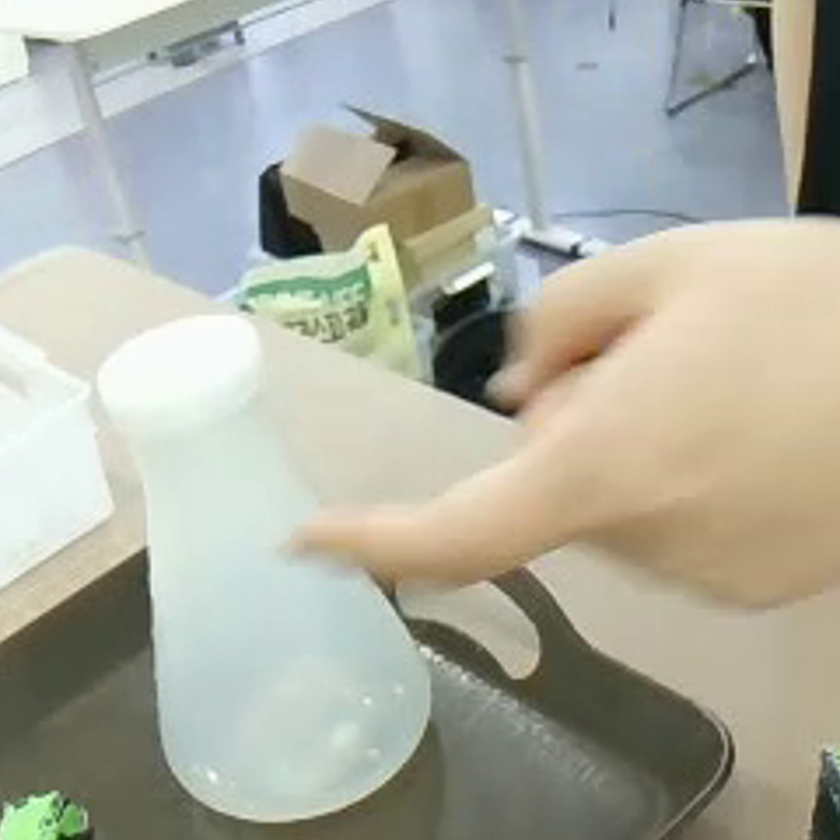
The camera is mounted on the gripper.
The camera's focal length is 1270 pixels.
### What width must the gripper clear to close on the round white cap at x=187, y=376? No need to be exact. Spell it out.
Five centimetres.

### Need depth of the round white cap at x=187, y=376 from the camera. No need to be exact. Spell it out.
Thirty-six centimetres.

